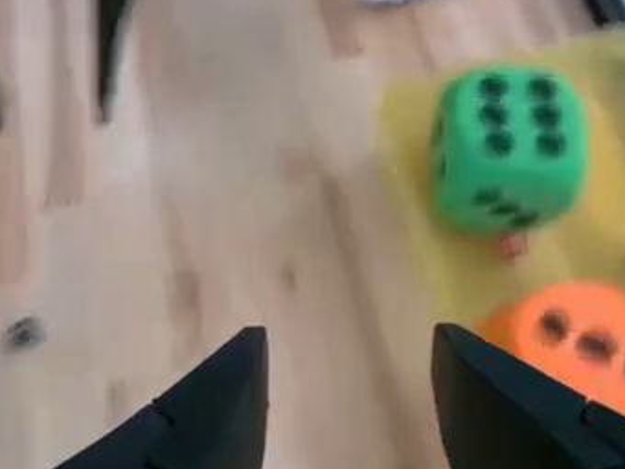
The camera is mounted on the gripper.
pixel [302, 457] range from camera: 35 cm
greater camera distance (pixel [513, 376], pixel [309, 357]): Pixel [309, 357]
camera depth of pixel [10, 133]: 44 cm
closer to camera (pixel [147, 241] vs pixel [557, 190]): Pixel [557, 190]
